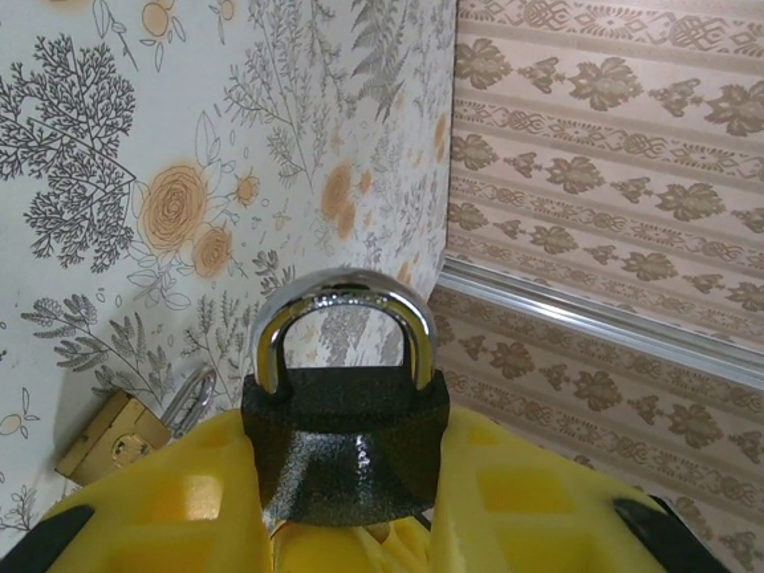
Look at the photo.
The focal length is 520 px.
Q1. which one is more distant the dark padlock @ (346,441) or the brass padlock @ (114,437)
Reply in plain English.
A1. The brass padlock sits farther back.

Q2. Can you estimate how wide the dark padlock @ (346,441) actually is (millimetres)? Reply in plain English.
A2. Something like 34 millimeters.

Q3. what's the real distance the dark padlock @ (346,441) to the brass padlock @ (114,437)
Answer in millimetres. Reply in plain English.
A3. Roughly 175 millimeters in a straight line.

